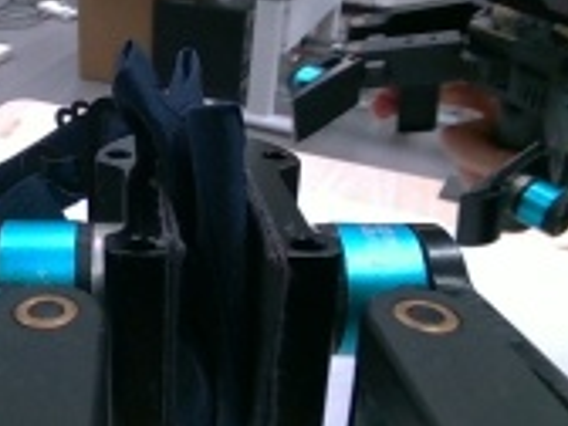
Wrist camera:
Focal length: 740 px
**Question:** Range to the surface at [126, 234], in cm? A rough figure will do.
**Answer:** Its depth is about 9cm.

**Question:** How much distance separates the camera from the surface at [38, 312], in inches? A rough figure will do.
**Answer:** Its depth is about 3in.

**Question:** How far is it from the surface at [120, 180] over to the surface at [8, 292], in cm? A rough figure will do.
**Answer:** About 3cm.

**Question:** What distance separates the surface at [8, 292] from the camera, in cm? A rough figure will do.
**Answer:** The depth is 7cm.

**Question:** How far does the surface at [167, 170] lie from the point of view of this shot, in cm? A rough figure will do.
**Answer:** Approximately 10cm.

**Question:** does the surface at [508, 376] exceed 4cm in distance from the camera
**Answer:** Yep

